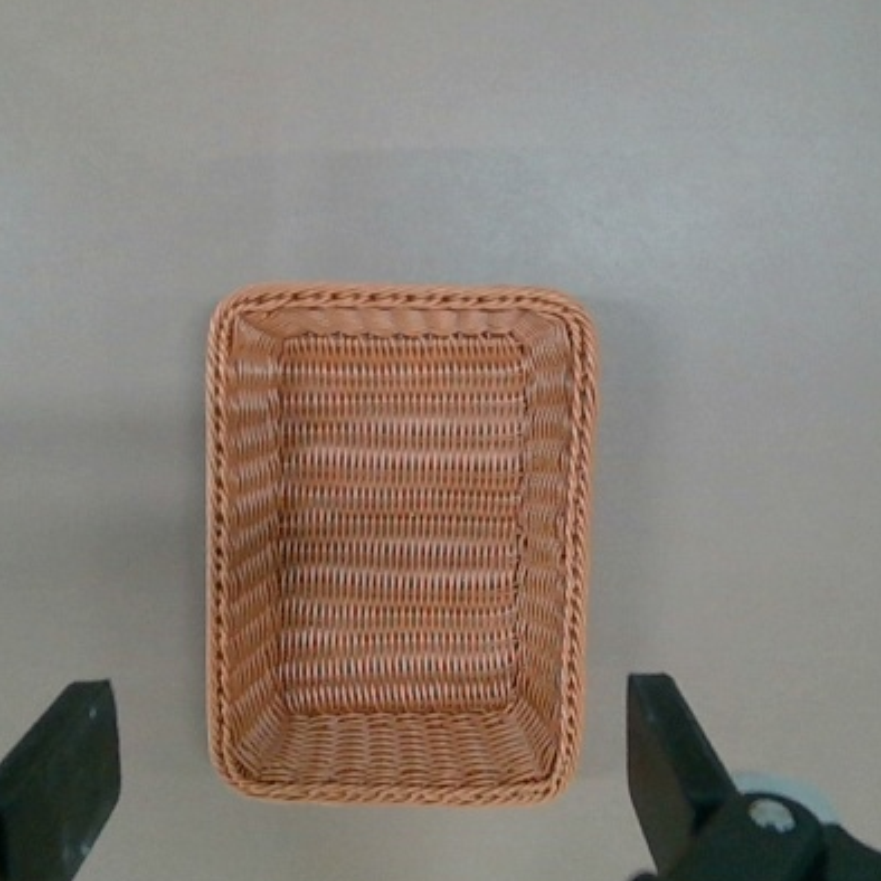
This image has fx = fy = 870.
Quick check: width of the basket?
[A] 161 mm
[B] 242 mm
B
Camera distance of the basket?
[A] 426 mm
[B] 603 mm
B
